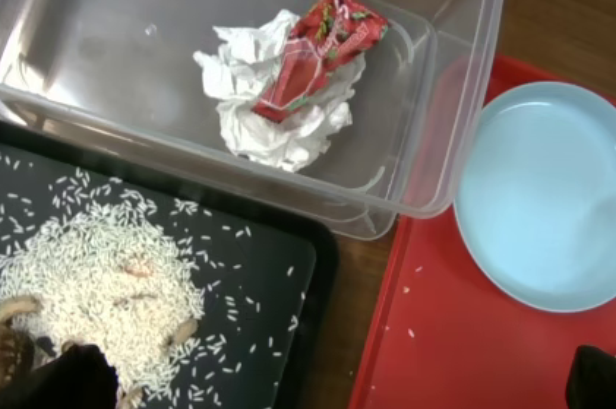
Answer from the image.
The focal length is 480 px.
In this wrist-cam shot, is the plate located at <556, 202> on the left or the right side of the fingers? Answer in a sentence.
Compared with the jaws, the plate is off to the right.
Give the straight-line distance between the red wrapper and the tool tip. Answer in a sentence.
The gap from the gripper tips to the red wrapper is around 305 millimeters.
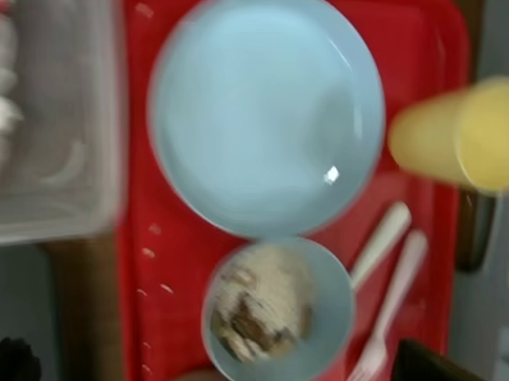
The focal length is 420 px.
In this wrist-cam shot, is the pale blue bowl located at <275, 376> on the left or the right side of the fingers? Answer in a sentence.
Compared with the jaws, the pale blue bowl located at <275, 376> is off to the right.
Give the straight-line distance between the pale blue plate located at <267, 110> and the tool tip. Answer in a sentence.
The gap from the gripper tips to the pale blue plate located at <267, 110> is around 260 millimeters.
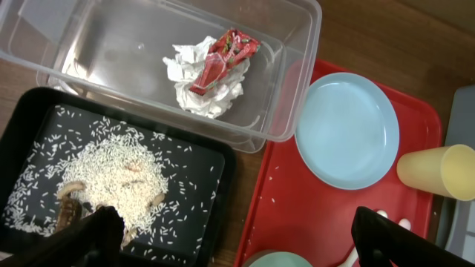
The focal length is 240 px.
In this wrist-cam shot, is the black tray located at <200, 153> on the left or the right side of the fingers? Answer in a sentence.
Compared with the jaws, the black tray is off to the left.
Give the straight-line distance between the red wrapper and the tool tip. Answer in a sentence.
The gap from the gripper tips to the red wrapper is around 295 millimeters.
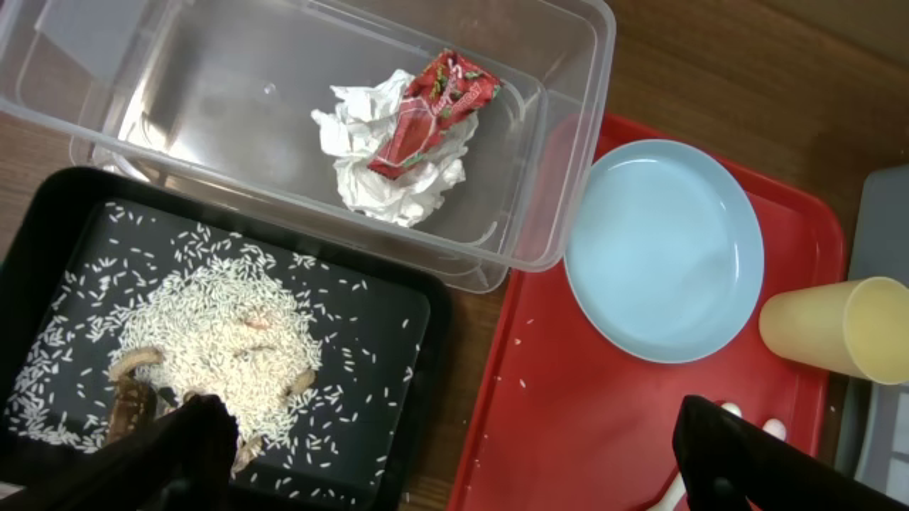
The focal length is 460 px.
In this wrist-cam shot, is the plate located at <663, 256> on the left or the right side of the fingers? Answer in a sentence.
Compared with the jaws, the plate is off to the right.
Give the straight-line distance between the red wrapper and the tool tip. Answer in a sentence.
The gap from the gripper tips to the red wrapper is around 303 millimeters.
